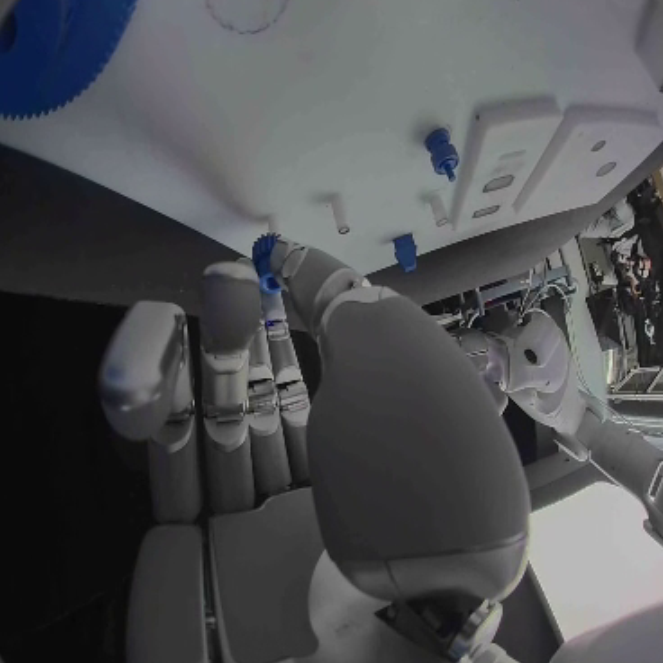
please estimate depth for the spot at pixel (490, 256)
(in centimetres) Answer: 33.9
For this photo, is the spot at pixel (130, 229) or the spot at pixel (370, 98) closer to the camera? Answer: spot at pixel (370, 98)
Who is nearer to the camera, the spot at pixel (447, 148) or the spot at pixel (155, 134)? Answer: spot at pixel (155, 134)
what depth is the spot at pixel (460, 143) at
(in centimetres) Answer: 10.8
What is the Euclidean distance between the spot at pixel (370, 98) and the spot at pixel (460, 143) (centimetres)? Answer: 6.3
